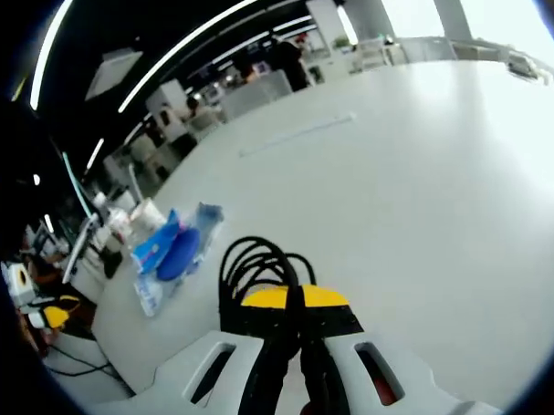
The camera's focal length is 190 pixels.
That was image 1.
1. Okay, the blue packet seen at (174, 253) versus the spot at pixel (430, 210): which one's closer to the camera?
the spot at pixel (430, 210)
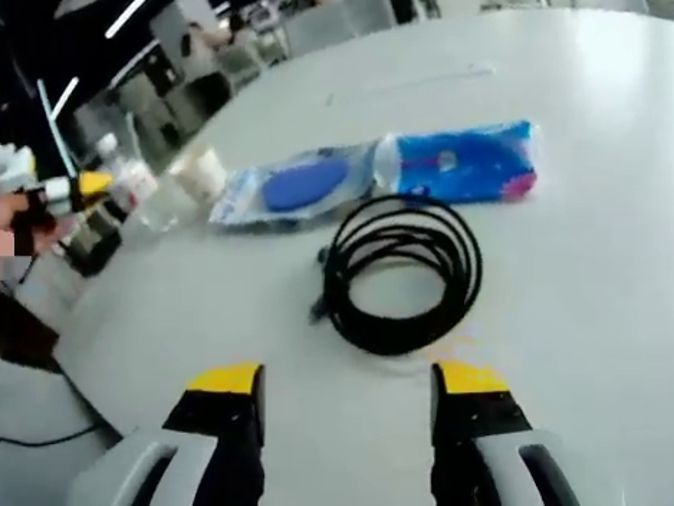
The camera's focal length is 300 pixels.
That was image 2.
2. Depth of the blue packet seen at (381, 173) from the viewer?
around 26.1 cm
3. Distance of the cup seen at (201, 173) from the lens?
around 33.6 cm
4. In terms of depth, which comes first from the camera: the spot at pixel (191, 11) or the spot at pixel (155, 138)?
the spot at pixel (191, 11)
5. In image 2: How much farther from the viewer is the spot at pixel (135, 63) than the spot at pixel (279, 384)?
around 279.6 cm
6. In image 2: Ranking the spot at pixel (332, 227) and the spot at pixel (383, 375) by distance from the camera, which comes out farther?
the spot at pixel (332, 227)
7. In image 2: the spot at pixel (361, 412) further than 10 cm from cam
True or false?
true
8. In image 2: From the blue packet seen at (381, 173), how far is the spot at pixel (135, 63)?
around 472.7 cm
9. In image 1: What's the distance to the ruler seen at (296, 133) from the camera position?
around 43.2 cm
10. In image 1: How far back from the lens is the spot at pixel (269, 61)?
around 219.3 cm
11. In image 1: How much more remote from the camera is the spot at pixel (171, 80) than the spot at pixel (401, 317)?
around 309.0 cm
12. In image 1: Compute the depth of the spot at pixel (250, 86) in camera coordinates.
around 95.9 cm
